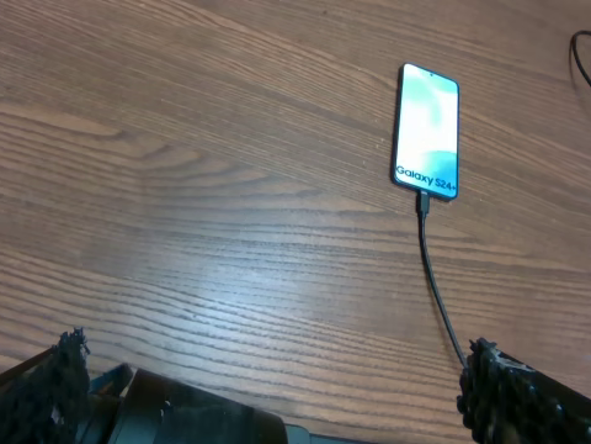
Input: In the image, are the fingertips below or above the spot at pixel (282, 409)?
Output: Above
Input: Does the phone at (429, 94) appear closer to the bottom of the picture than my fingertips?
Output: No
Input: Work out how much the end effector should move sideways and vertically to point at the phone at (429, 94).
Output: 16.7 cm to the right / 0.4 cm up
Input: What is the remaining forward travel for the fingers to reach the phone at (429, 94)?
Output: Approximately 39.7 cm
